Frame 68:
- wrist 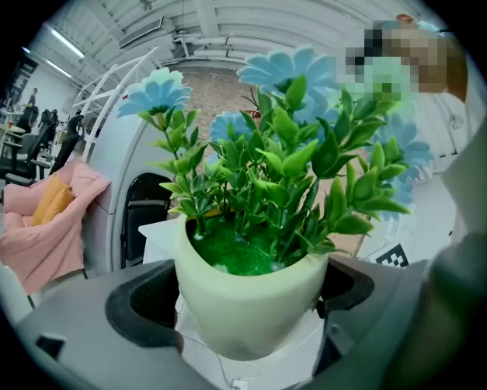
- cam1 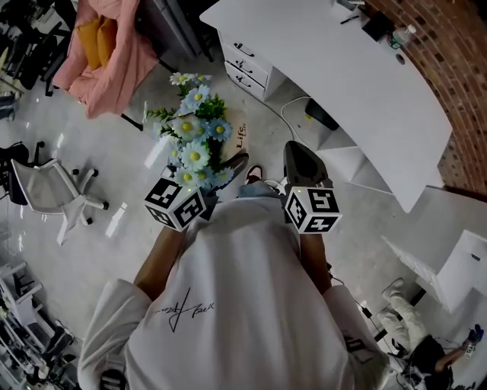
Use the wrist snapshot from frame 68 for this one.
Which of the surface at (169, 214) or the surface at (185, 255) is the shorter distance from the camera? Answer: surface at (185, 255)
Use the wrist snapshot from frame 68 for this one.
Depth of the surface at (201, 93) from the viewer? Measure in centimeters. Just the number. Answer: 108.6
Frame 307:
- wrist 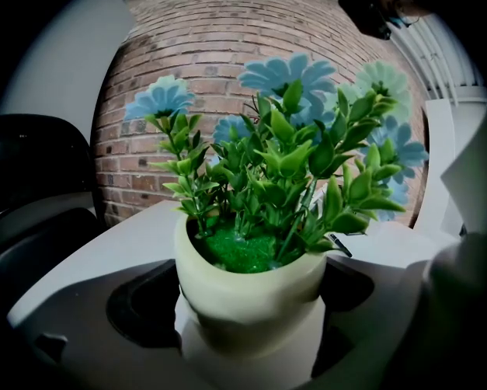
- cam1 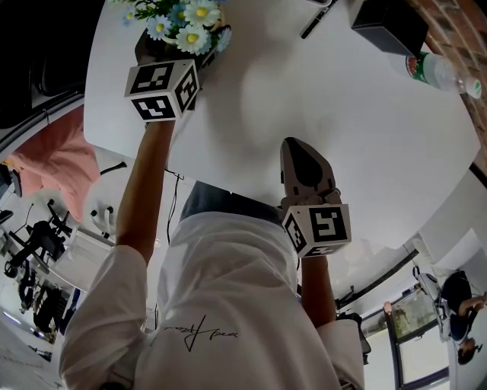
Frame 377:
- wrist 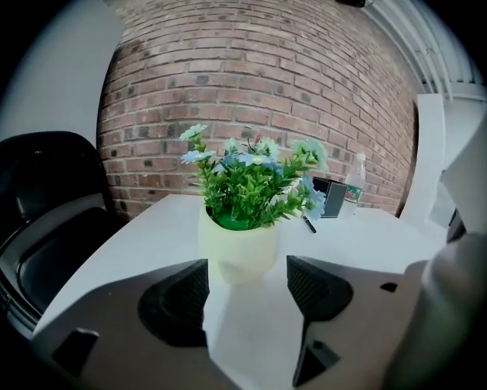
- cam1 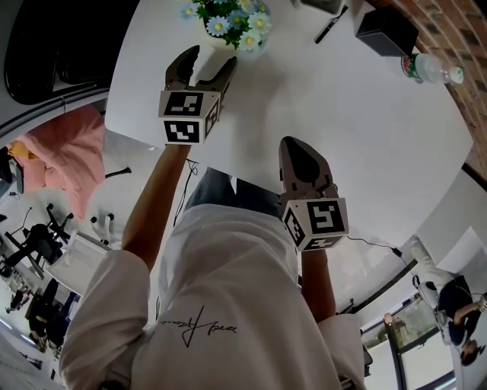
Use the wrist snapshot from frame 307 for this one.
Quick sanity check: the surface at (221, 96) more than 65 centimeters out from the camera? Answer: No
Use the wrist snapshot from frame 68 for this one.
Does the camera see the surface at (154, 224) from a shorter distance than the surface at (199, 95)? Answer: Yes
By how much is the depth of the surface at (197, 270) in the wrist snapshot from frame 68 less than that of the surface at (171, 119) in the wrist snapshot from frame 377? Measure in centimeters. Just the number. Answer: 25.7
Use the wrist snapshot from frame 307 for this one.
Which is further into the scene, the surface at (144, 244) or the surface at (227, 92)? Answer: surface at (227, 92)
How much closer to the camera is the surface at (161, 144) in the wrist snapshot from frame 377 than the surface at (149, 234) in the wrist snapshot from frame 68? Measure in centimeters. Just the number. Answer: 11.8
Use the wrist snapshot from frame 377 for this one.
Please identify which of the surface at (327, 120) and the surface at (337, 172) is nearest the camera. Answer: surface at (327, 120)
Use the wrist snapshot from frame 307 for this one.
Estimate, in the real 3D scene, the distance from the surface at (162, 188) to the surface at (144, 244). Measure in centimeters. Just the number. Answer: 22.7
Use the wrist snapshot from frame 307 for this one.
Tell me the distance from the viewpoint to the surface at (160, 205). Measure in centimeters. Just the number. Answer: 28.2
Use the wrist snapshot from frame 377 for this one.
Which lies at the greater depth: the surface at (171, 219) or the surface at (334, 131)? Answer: surface at (334, 131)
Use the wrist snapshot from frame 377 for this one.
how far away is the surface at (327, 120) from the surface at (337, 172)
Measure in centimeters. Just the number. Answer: 22.5
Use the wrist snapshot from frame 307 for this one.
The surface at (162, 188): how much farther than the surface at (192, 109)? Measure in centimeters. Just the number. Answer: 5.0
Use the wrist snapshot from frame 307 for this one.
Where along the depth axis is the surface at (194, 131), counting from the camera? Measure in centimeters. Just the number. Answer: 28.7
